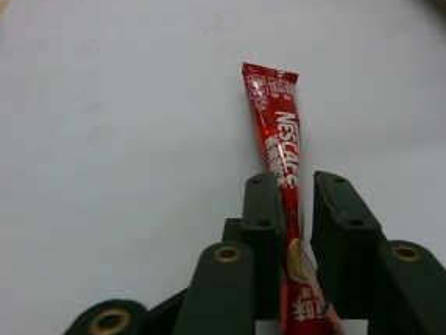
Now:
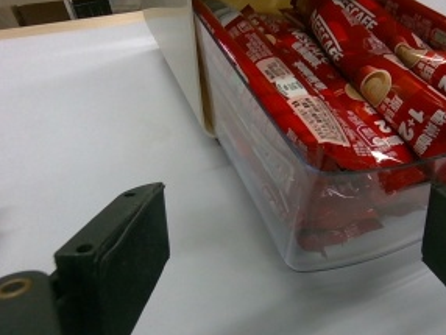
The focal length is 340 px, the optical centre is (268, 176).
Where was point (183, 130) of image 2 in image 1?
[422, 24]
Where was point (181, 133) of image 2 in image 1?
[422, 27]
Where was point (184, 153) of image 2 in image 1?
[433, 47]
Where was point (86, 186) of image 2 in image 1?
[343, 65]
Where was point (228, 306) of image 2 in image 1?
out of view
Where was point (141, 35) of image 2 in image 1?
out of view
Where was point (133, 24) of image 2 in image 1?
out of view
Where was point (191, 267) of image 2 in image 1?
out of view
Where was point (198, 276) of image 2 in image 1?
out of view
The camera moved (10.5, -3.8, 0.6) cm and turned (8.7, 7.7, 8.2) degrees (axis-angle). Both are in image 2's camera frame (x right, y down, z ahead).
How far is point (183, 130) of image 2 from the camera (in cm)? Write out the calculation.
Same point in image 1: (422, 24)
Lens distortion: small
With the camera's turn undone = (422, 24) rotated by (-8.7, -7.7, -8.2) degrees = (346, 73)
Shift in x = 346 − 183 = 163 px
Pixels from centre = 346 − 268 = 78 px
Depth = (focal length × move right − pixels from centre × move ahead) ÷ shift = (340 × 10.5 − 78 × 0.6) ÷ 163 = (3570 − 46.8) ÷ 163 = 3523.2 ÷ 163 = 21.6 cm
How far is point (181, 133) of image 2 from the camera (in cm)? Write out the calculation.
Same point in image 1: (422, 27)
Lens distortion: small
With the camera's turn undone = (422, 27) rotated by (-8.7, -7.7, -8.2) degrees = (347, 75)
Shift in x = 347 − 181 = 166 px
Pixels from centre = 347 − 268 = 79 px
Depth = (focal length × move right − pixels from centre × move ahead) ÷ shift = (340 × 10.5 − 79 × 0.6) ÷ 166 = (3570 − 47.4) ÷ 166 = 3522.6 ÷ 166 = 21.2 cm
